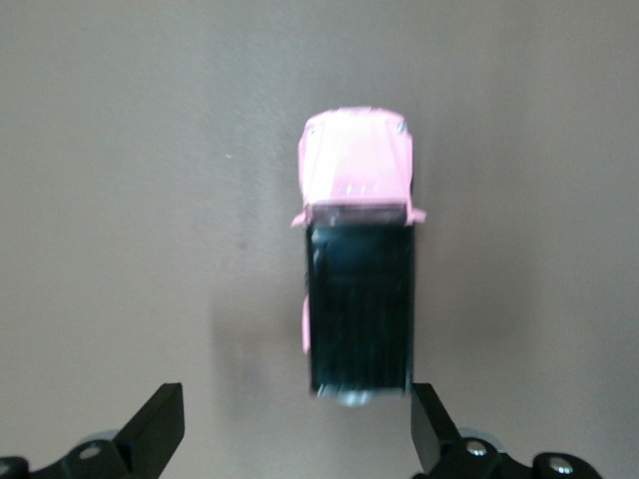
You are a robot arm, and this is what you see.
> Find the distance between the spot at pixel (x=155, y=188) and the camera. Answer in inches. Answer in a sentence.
The distance between the lens and the spot at pixel (x=155, y=188) is 7.9 inches.
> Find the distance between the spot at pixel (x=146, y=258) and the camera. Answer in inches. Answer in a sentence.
The distance between the lens and the spot at pixel (x=146, y=258) is 8.1 inches.
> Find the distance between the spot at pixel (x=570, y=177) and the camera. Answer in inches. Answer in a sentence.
The distance between the lens and the spot at pixel (x=570, y=177) is 7.5 inches.
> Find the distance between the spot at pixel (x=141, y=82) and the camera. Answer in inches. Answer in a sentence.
The distance between the lens and the spot at pixel (x=141, y=82) is 7.7 inches.
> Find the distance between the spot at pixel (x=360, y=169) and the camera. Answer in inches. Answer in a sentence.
The distance between the lens and the spot at pixel (x=360, y=169) is 5.8 inches.
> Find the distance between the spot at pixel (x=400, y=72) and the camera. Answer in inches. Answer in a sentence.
The distance between the lens and the spot at pixel (x=400, y=72) is 7.4 inches.
